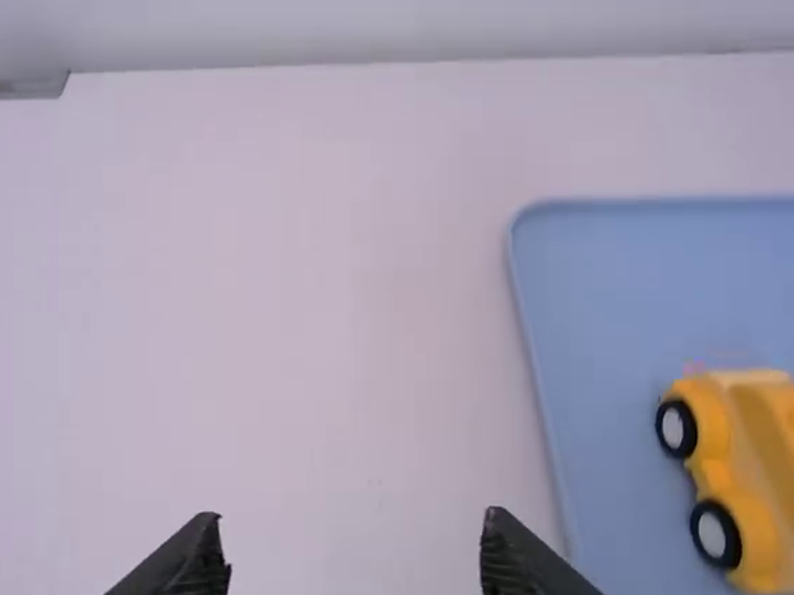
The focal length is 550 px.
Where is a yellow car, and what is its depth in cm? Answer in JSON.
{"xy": [748, 481], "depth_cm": 22.6}
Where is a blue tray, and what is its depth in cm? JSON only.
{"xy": [599, 237], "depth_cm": 33.9}
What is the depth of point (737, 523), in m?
0.219
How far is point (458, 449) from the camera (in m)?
0.268
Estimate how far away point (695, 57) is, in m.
0.446
